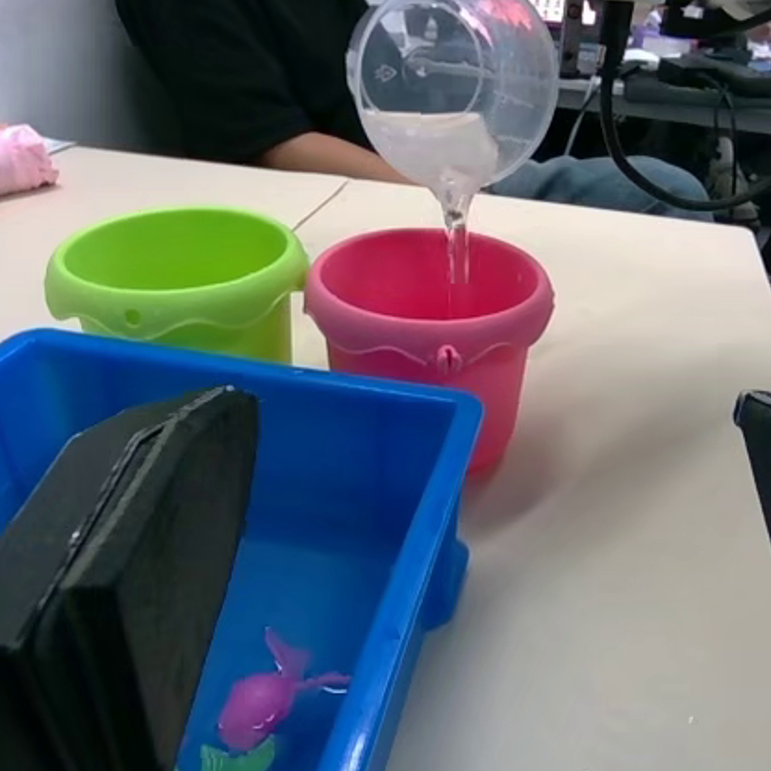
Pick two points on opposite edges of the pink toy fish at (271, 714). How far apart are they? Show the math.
Physical span ≈ 3.6 cm
Opposite edges: (251, 749), (307, 655)
Span in the image = √((307 − 251)² + (749 − 655)²) = 109 px
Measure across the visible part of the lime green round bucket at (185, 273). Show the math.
Physical span ≈ 10.5 cm
Opposite edges: (55, 254), (291, 290)
Span in the image = √((291 − 55)² + (290 − 254)²) = 239 px
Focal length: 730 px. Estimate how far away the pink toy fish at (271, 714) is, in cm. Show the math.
Depth = focal length × physical span / span in the image = 730 × 3.6 / 109 = 24.1 cm
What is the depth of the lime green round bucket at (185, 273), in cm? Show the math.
Depth = focal length × physical span / span in the image = 730 × 10.5 / 239 = 32.1 cm
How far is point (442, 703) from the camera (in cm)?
25.1
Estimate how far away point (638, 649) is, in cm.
27.9
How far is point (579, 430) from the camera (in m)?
0.401
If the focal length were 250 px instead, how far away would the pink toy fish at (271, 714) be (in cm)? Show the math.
Depth = focal length × physical span / span in the image = 250 × 3.6 / 109 = 8.3 cm
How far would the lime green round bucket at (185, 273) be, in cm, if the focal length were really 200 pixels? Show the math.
Depth = focal length × physical span / span in the image = 200 × 10.5 / 239 = 8.8 cm
